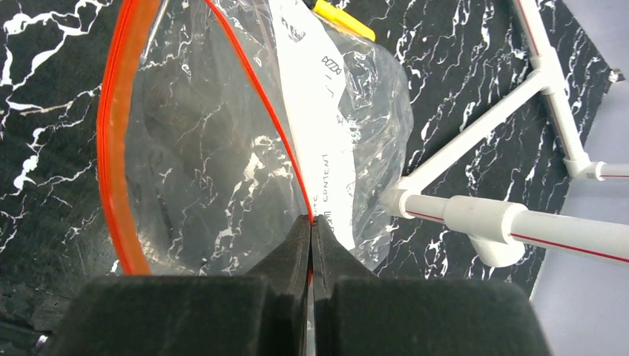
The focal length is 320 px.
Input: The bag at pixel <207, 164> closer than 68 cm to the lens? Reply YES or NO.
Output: YES
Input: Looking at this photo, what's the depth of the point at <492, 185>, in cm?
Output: 49.6
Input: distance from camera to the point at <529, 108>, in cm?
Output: 52.7
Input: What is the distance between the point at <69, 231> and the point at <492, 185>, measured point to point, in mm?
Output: 536
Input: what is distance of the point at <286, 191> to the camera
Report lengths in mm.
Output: 329
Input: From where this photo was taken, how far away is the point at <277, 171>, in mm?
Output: 326
